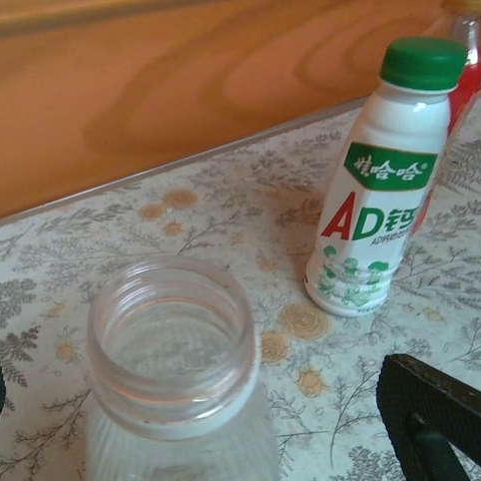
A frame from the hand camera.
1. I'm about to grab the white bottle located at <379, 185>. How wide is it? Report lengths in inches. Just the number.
2.1
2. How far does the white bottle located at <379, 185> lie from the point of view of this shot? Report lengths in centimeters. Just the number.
23.9
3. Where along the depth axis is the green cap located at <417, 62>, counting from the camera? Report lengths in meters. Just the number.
0.202
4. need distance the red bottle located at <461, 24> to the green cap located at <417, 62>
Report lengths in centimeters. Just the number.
10.9
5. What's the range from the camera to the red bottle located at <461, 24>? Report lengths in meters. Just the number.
0.267
